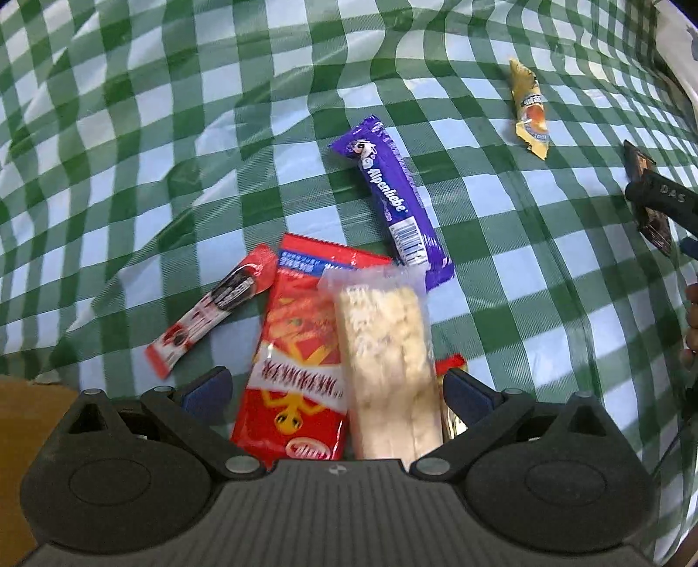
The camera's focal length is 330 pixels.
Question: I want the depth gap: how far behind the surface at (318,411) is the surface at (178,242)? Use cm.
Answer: 3.8

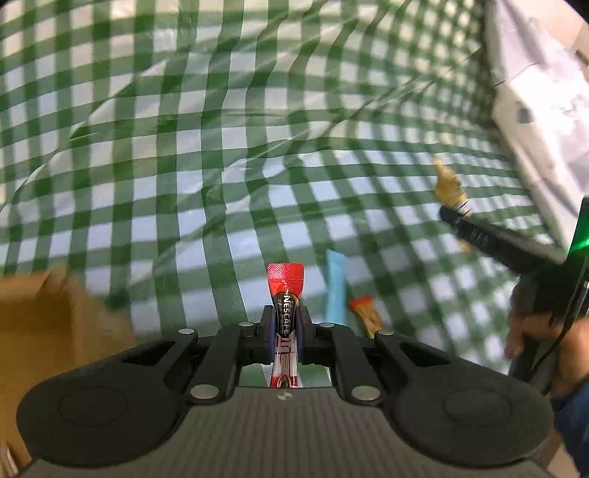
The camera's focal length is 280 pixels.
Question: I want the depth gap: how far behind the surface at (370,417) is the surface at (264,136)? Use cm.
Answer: 30.2

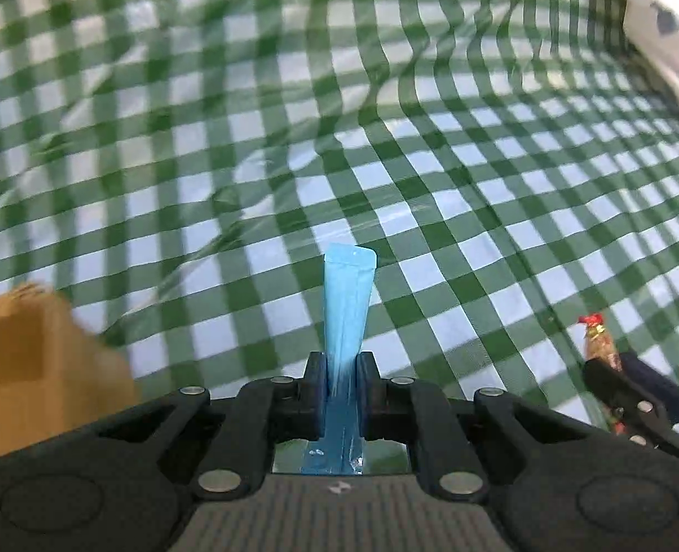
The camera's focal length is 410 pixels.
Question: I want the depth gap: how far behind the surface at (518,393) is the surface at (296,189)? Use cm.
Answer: 10.4

